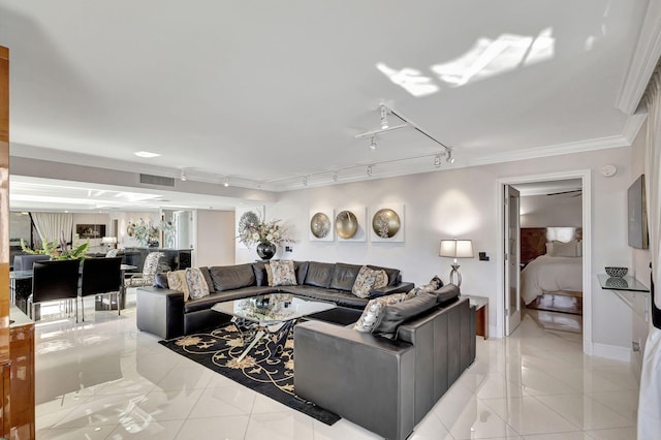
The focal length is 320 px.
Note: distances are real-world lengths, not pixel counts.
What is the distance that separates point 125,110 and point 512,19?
2.96m

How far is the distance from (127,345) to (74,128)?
2.63 meters

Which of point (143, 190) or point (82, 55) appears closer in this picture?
point (82, 55)

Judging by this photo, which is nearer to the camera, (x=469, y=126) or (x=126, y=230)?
(x=469, y=126)

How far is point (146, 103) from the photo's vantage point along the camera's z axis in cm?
269

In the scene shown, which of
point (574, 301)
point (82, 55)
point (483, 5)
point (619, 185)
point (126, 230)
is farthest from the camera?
point (126, 230)

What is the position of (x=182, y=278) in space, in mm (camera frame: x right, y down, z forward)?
(-2141, 843, 4680)

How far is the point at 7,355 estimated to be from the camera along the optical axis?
152 centimetres

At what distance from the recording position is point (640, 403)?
67.6 inches

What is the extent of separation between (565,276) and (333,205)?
425cm

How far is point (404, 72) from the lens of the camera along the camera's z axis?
2.19m

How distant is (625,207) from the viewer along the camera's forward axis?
11.9ft

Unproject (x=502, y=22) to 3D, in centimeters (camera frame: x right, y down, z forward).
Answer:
(89, -102, 167)

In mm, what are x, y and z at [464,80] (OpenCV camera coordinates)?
(946, -990, 2291)

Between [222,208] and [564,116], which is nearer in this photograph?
[564,116]

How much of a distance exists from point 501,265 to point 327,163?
289 centimetres

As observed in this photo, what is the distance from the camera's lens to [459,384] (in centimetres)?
302

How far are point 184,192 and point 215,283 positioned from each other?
5.72ft

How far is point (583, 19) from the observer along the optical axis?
1.65m

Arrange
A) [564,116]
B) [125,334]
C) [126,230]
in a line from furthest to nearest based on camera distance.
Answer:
[126,230] → [125,334] → [564,116]

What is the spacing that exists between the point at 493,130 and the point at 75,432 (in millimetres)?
4460

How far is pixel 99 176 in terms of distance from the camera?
183 inches

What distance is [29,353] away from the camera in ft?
6.84
